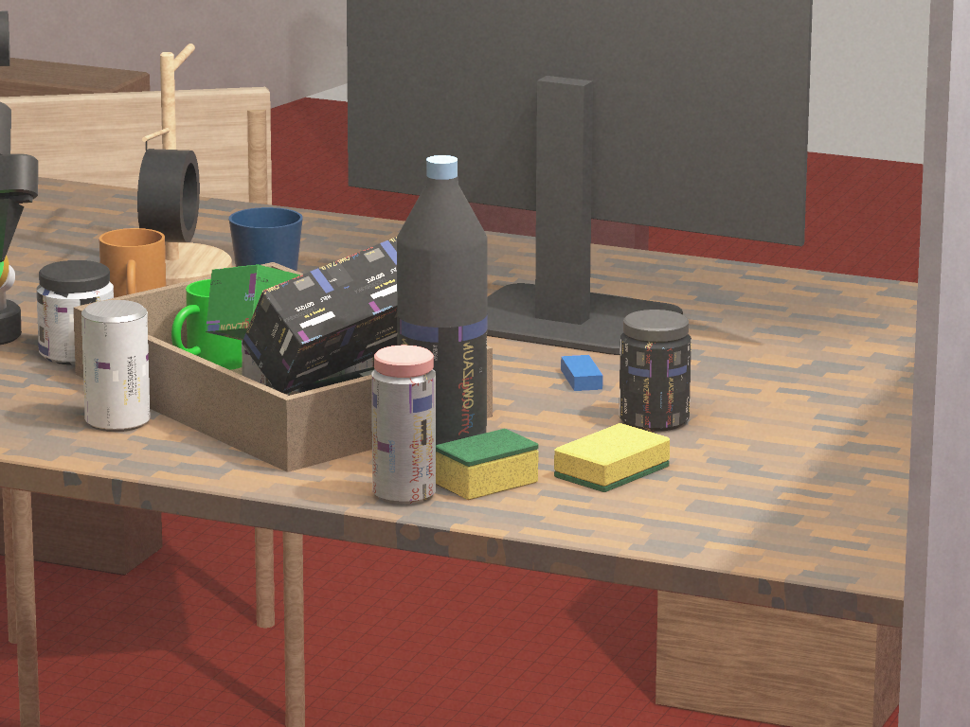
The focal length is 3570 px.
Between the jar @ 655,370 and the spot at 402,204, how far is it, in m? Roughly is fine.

4.1

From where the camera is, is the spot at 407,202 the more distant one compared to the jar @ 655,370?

Yes.

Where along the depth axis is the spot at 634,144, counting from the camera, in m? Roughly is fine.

3.9

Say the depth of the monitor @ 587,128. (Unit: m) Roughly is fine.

3.9

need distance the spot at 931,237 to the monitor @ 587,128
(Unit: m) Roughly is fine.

0.8

